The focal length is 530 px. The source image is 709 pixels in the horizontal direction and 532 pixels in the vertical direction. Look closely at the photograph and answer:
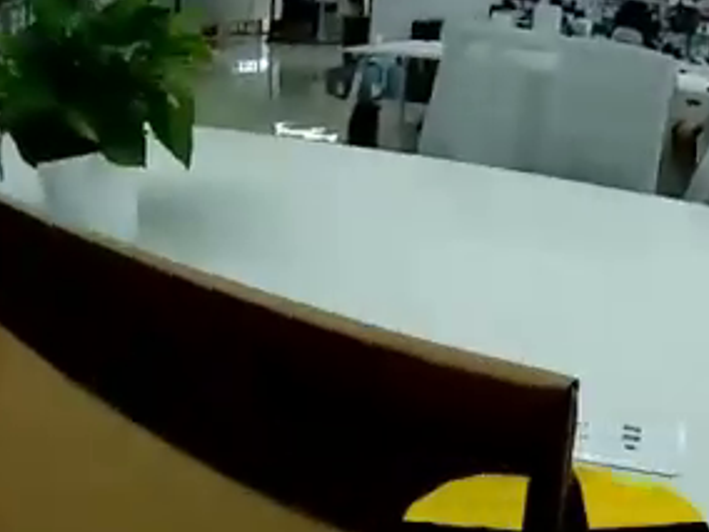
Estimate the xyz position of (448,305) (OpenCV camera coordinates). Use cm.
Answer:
(9.2, 4.0, 51.4)

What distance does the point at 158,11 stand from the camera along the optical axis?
0.552 meters

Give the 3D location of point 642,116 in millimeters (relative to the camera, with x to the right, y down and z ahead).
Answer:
(500, -270, 802)

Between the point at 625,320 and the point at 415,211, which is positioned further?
the point at 415,211

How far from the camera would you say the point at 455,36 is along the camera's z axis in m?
0.940

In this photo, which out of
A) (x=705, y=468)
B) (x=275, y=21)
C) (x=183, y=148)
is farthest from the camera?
(x=275, y=21)

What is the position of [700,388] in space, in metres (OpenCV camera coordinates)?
(0.283, 0.111, 0.365)

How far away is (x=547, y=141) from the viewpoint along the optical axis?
2.924 feet

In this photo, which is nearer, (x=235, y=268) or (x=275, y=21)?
(x=235, y=268)

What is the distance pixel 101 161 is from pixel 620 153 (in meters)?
0.830

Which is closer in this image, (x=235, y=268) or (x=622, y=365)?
(x=622, y=365)

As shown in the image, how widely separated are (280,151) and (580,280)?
66.9cm

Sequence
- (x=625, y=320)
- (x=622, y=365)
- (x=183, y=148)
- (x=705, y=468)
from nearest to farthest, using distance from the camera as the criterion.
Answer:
(x=705, y=468), (x=622, y=365), (x=625, y=320), (x=183, y=148)

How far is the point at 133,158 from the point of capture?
574 millimetres

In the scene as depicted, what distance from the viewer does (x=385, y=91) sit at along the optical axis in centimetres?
388.1

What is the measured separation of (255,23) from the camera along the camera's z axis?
537.9cm

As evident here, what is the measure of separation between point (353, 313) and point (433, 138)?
0.582 meters

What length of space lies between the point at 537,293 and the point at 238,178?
0.555 m

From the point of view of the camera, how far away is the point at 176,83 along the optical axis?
594mm

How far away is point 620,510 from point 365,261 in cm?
52.9

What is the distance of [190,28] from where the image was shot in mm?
589

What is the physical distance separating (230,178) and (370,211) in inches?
11.47

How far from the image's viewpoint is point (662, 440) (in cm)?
32.4
